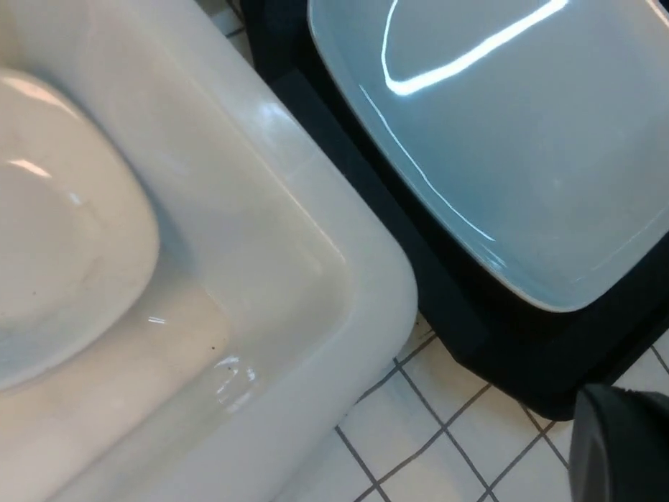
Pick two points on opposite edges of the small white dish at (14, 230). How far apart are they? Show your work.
Actual span ≈ 11.9 cm
Edges: (40, 81), (40, 372)
Apparent span = 372 - 81 = 291 px
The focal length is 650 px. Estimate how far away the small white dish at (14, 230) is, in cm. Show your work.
Distance = focal length * actual span / apparent span = 650 * 11.9 / 291 = 26.6 cm
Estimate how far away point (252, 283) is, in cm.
26.6
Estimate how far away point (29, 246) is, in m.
0.280
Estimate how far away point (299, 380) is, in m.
0.183
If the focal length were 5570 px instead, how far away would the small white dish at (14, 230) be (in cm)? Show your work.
Distance = focal length * actual span / apparent span = 5570 * 11.9 / 291 = 227.8 cm
